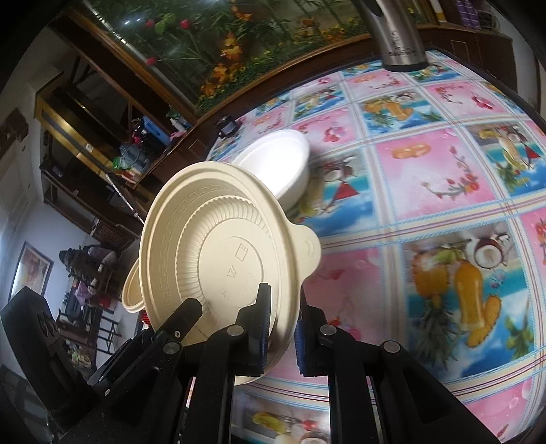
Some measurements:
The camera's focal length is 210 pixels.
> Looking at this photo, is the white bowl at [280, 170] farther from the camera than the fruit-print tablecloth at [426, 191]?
Yes.
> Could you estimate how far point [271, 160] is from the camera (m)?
0.312 metres.
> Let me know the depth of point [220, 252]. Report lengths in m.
0.163 metres.
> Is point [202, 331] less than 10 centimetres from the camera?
No.
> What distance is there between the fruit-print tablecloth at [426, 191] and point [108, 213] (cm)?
402.7 centimetres.
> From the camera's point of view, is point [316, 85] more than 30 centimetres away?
Yes.
